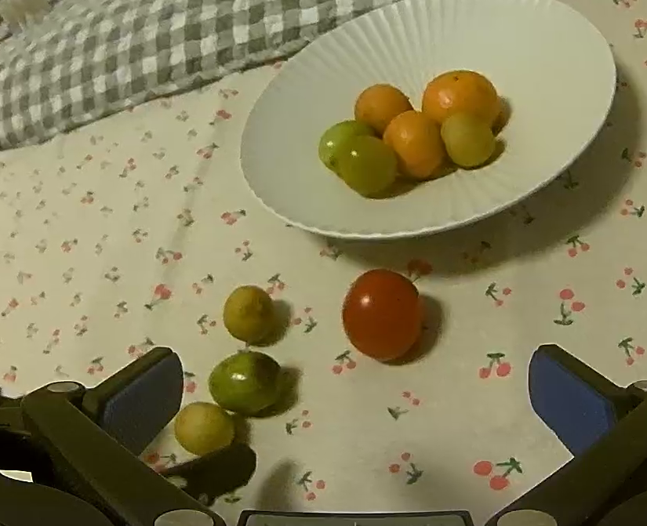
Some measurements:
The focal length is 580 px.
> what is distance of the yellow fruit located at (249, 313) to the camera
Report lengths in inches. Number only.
10.9
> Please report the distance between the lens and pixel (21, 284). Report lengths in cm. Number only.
40.8
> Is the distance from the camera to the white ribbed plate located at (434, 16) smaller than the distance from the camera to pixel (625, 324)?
No
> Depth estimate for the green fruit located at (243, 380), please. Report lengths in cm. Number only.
24.8
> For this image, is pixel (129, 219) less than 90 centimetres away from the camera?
Yes
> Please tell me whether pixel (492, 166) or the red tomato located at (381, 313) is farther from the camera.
pixel (492, 166)
